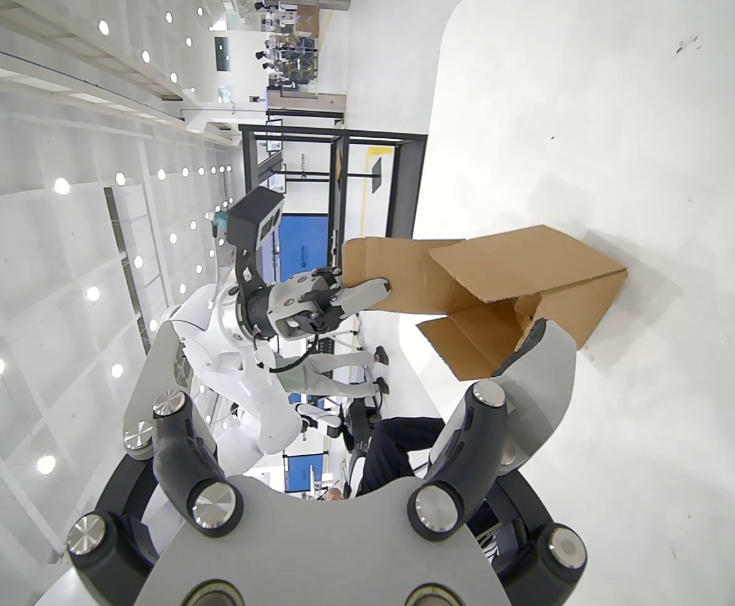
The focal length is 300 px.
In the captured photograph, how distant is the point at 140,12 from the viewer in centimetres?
341.9

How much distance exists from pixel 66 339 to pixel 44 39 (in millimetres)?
3381

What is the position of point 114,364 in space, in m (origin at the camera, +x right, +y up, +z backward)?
(-3.716, -0.912, -3.987)

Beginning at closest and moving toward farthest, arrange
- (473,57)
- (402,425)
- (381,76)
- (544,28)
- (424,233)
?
(544,28) → (473,57) → (424,233) → (402,425) → (381,76)

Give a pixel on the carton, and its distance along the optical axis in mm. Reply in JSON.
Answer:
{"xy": [537, 273], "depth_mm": 207}

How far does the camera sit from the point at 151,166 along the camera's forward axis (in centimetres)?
440.2

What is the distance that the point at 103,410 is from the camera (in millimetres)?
3794

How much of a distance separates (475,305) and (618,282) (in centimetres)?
11.1

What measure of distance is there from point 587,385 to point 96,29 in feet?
17.181

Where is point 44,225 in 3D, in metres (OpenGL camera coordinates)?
(-3.662, 0.877, -2.876)

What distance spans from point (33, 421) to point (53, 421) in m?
0.256

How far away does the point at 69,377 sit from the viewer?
3.265m

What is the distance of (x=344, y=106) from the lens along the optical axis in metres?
3.453

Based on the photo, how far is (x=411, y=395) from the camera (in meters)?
2.232

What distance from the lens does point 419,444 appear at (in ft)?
4.093

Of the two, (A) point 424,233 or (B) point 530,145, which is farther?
(A) point 424,233

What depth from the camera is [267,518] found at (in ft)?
0.182

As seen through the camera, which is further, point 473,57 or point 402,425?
point 402,425
